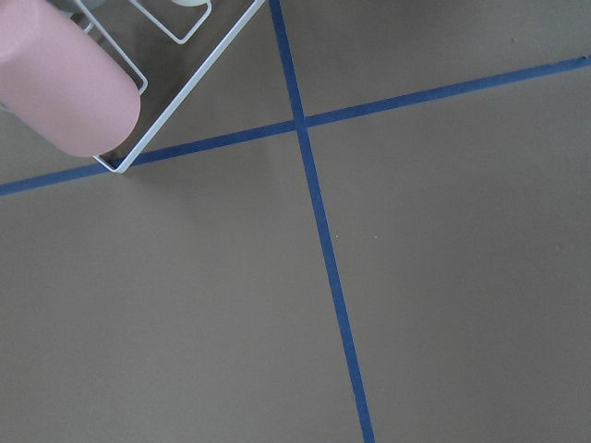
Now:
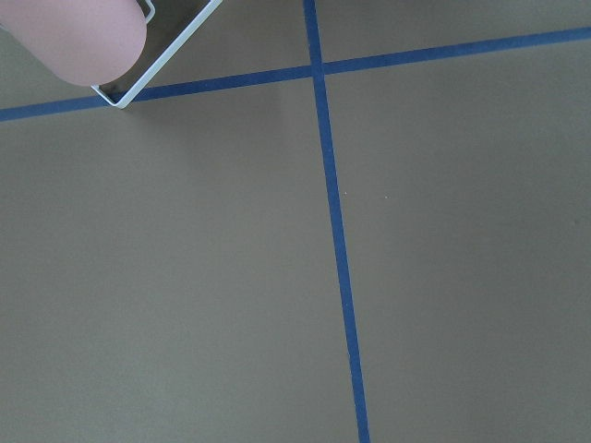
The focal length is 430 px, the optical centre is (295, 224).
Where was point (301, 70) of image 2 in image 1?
[285, 125]
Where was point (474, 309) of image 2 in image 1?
[474, 340]
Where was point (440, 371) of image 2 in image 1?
[448, 406]
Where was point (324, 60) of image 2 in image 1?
[306, 114]
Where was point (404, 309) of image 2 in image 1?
[404, 345]
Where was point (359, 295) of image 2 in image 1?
[359, 335]
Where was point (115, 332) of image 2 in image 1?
[122, 390]
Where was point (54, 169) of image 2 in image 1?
[58, 234]
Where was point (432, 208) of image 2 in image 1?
[421, 243]
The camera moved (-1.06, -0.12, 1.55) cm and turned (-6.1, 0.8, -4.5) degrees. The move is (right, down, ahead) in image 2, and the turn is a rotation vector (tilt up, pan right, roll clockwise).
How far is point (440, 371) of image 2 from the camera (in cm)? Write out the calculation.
Match in image 1: (448, 406)
Lens distortion: small
With the camera's turn undone = (448, 406) rotated by (6.1, -0.8, 4.5) degrees = (423, 364)
Disparity in x = 423 − 440 = -17 px
Pixels from centre = 423 − 295 = 128 px
Depth = (focal length × move right − pixels from centre × move ahead) ÷ disparity = (430 × (-1.06) − 128 × 1.55) ÷ (-17) = (-455.8 − 198.4) ÷ (-17) = -654.2 ÷ (-17) = 38.5 cm
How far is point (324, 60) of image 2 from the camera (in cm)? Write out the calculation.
Match in image 1: (306, 114)
Lens distortion: small
With the camera's turn undone = (306, 114) rotated by (6.1, -0.8, 4.5) degrees = (311, 65)
Disparity in x = 311 − 324 = -13 px
Pixels from centre = 311 − 295 = 16 px
Depth = (focal length × move right − pixels from centre × move ahead) ÷ disparity = (430 × (-1.06) − 16 × 1.55) ÷ (-13) = (-455.8 − 24.8) ÷ (-13) = -480.6 ÷ (-13) = 37.0 cm
